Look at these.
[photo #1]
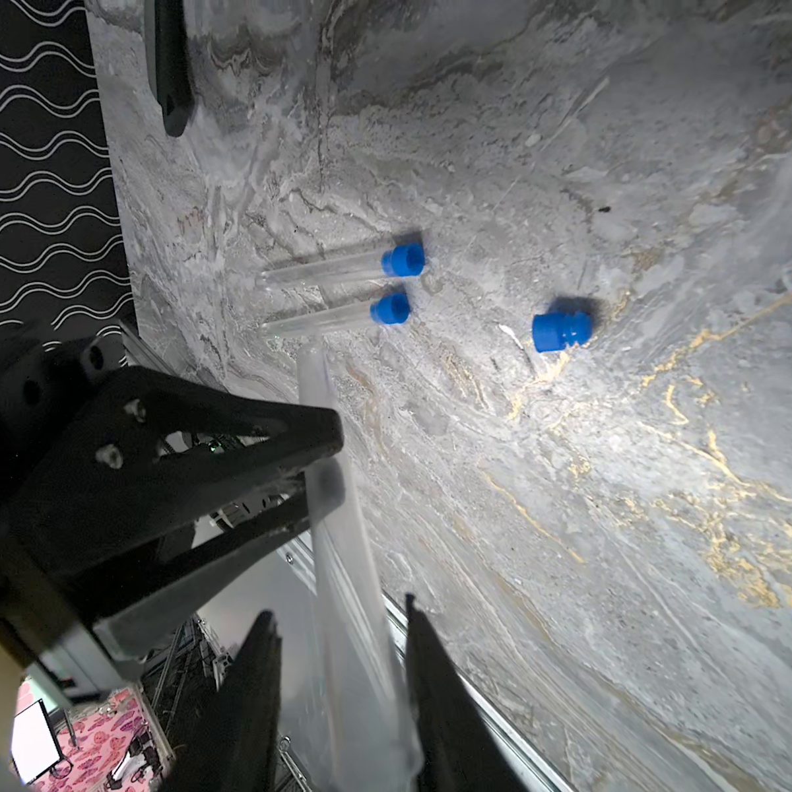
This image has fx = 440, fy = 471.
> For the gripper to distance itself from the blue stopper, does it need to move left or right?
Left
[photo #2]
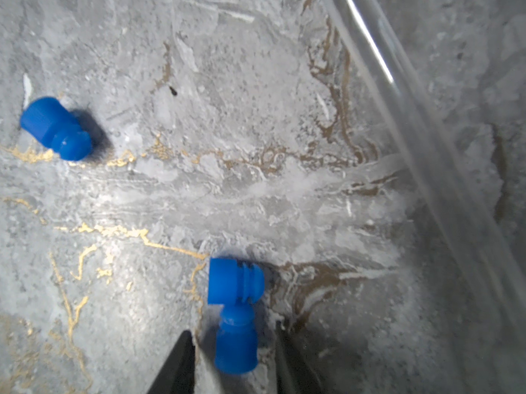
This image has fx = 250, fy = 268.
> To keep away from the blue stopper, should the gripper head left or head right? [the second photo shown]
Right
